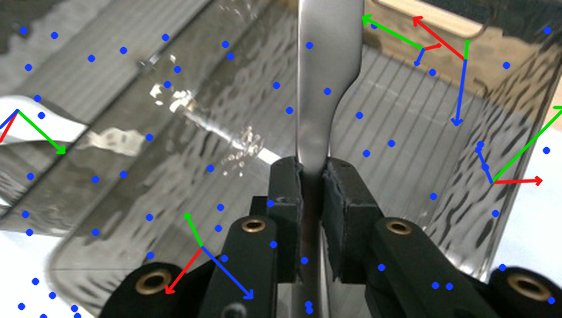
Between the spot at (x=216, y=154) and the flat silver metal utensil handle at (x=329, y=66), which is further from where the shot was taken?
the spot at (x=216, y=154)

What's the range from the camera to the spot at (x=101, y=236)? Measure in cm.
13.8 centimetres

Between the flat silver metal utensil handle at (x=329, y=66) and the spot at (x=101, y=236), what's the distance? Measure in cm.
13.1 centimetres

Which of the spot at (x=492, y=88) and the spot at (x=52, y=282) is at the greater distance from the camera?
the spot at (x=492, y=88)

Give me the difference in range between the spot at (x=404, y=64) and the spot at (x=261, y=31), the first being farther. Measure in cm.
3.7 centimetres

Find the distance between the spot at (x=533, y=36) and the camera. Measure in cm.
18.3 centimetres

